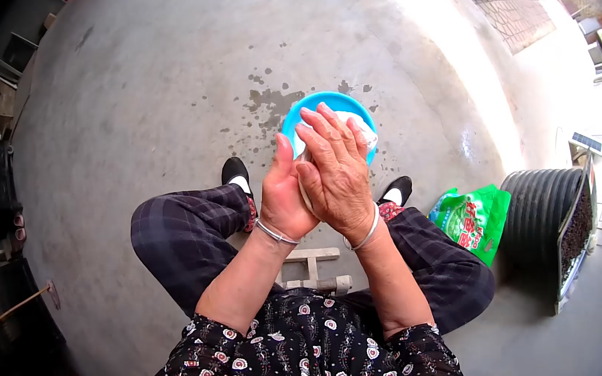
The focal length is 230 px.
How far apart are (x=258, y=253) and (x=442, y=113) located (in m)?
0.810

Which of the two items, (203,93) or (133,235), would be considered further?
(203,93)

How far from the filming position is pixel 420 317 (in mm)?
256

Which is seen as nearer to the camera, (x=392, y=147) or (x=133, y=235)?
(x=133, y=235)

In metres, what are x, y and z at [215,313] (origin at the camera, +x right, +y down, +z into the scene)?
(-0.119, 0.169, 0.266)

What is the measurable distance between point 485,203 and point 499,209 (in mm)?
49

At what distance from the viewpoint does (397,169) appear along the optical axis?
0.721 m

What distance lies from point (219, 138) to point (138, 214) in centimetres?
48.3

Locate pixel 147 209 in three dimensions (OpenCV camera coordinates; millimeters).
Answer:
(-205, 26, 257)

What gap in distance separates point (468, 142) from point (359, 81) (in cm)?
50.2

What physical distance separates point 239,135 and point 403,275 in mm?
606

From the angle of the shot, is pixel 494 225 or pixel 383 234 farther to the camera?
pixel 494 225

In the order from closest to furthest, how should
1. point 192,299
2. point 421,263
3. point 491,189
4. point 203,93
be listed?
point 192,299, point 421,263, point 491,189, point 203,93

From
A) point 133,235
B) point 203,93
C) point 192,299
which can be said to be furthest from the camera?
point 203,93

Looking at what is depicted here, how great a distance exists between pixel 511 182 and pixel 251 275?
107.1 centimetres

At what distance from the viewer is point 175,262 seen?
26.3 cm

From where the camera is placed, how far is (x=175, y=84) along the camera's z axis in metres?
0.673

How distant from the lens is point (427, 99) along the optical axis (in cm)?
71.2

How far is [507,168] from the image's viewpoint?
0.743 meters

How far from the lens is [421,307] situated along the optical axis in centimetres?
26.1

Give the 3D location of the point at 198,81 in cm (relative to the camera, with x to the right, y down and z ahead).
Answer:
(-35.6, -37.0, 68.2)

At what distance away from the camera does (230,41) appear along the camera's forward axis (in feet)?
2.207

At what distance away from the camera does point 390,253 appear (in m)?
0.265
